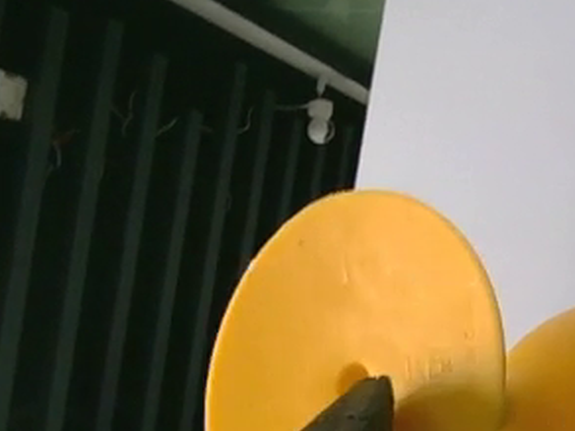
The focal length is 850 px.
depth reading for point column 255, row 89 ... 2.5 m
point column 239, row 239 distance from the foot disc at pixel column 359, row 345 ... 2.4 m
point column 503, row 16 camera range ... 0.9 m
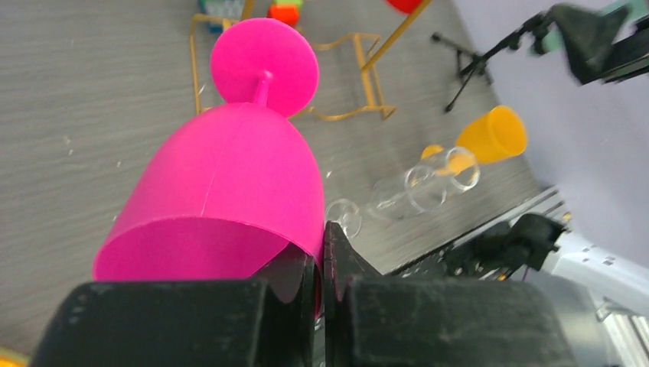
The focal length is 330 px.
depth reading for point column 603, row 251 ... 0.5 m
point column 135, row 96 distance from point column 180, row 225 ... 0.4 m
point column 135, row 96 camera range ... 0.5 m
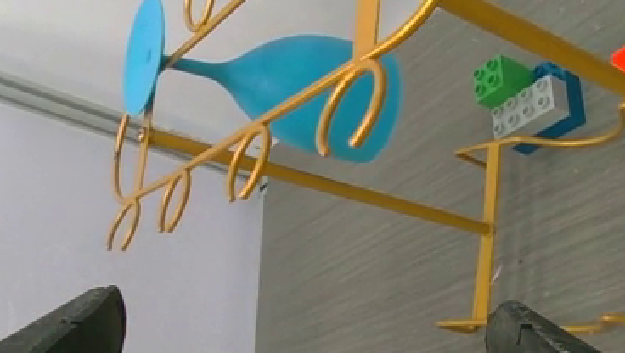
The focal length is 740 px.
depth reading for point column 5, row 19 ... 0.9 m
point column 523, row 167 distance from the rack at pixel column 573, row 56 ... 0.3 m
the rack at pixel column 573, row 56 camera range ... 0.3 m
